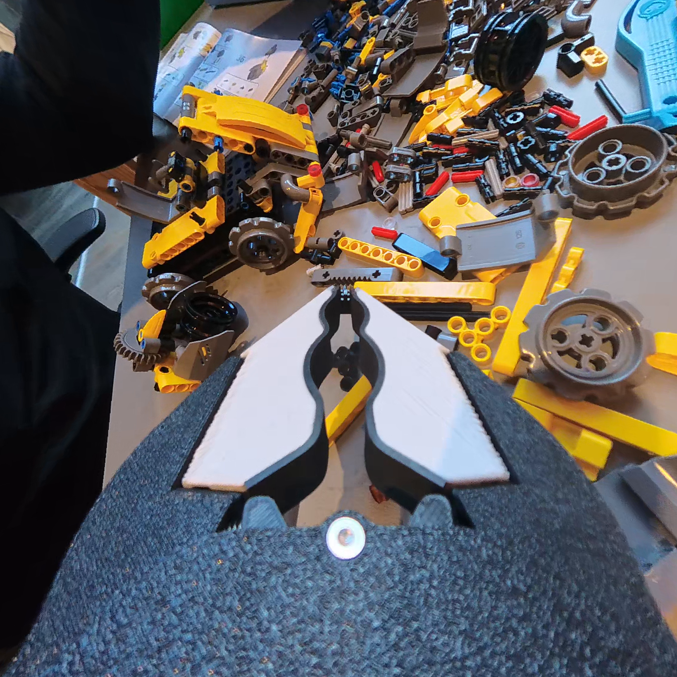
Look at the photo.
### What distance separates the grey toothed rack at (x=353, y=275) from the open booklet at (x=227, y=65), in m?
Around 0.343 m, point to point.

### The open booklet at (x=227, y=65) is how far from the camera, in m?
Looks like 0.354 m.

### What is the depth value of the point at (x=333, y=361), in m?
Depth: 0.169 m.

